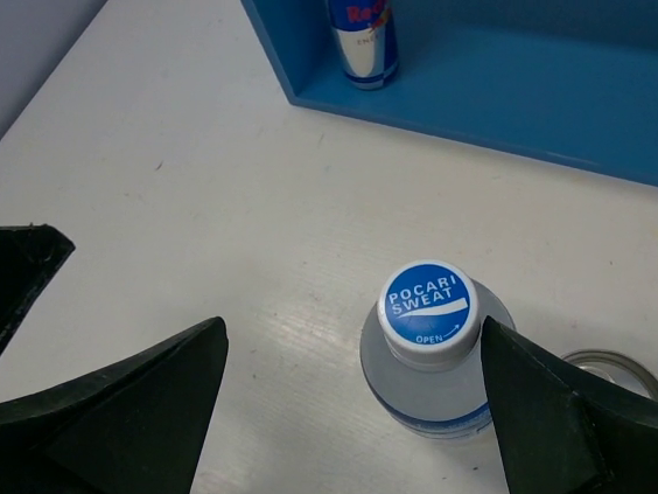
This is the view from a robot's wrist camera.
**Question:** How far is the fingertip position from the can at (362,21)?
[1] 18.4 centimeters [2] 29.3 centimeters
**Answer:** 2

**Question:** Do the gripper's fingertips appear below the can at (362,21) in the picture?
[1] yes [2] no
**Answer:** 1

